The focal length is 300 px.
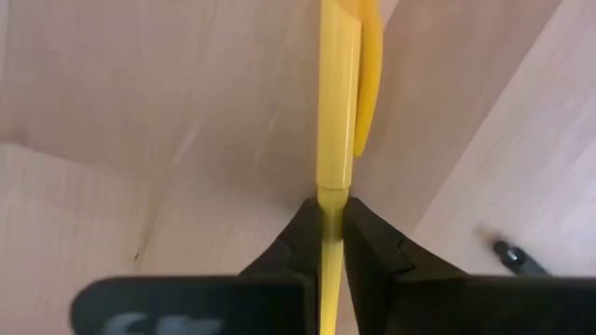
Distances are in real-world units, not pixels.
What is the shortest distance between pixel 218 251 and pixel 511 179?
103 mm

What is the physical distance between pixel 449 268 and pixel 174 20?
0.272 feet

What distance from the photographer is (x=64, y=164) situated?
0.08 m

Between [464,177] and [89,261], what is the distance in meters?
0.12

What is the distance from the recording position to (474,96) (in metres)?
0.09

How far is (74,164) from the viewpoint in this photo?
80mm

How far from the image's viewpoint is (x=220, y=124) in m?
0.08

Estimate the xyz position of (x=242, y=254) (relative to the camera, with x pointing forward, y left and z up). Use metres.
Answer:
(0.100, 0.018, -0.029)

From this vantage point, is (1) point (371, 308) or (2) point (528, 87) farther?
(2) point (528, 87)

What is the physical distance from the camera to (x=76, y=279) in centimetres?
9.4

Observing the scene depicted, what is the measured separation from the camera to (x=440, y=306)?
4.3 centimetres

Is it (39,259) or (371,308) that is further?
(39,259)

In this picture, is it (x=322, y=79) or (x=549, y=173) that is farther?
(x=549, y=173)

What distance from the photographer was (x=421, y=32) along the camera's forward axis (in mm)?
81

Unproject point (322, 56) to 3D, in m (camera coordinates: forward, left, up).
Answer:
(0.079, -0.007, 0.029)

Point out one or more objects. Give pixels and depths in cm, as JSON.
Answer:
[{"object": "yellow pen", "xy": [337, 103], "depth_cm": 8.3}]

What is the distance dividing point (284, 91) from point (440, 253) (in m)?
0.08

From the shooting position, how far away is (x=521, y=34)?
8.5 cm
